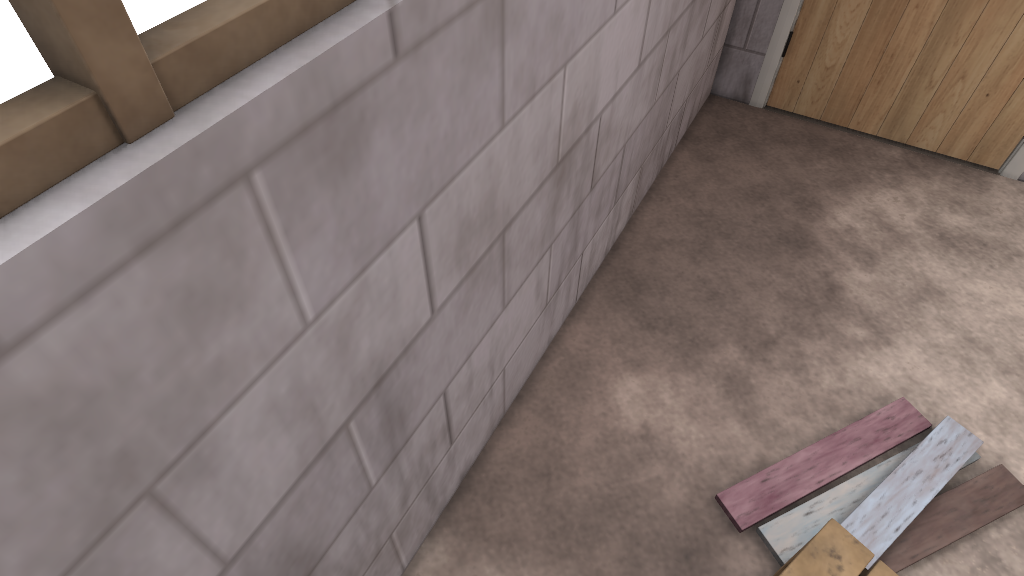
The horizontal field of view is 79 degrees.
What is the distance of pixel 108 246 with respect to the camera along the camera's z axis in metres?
0.40

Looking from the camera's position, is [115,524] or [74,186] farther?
[115,524]

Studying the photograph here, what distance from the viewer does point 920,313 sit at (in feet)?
5.52

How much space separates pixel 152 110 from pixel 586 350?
127.9 cm

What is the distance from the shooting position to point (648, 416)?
147.0 centimetres

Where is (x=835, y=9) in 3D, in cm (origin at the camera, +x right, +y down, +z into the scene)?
(104.8, -90.2, 200.6)

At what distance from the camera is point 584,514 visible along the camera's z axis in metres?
1.31

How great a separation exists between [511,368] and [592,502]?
335mm

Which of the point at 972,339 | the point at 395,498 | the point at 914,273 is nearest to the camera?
the point at 395,498

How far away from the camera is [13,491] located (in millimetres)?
409

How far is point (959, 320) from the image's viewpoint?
1668 mm

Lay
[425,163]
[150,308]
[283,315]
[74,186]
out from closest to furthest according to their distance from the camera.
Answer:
[74,186] → [150,308] → [283,315] → [425,163]

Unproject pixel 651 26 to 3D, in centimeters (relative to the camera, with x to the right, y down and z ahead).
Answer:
(29.9, -56.1, 132.7)

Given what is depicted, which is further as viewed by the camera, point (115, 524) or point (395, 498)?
point (395, 498)

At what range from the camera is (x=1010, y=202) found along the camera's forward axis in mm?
1987

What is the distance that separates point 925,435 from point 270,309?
1.51 meters

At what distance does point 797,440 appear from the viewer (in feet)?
4.70

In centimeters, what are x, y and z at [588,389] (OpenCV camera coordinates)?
(18.8, 24.9, 151.7)

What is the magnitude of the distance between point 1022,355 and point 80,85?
6.608 feet

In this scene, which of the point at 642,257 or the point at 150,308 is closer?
the point at 150,308

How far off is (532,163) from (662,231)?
0.97m

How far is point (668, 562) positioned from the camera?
1.25 m

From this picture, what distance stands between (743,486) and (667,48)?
104.2 centimetres
